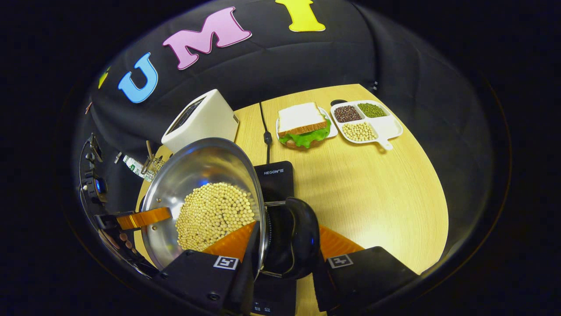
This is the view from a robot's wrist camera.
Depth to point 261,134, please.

approx. 37.2 centimetres

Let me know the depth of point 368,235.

approx. 14.9 centimetres

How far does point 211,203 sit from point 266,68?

approx. 59.5 centimetres

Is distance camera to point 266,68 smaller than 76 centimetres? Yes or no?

yes

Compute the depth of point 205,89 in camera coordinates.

approx. 50.6 centimetres

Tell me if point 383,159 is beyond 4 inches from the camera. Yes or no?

yes

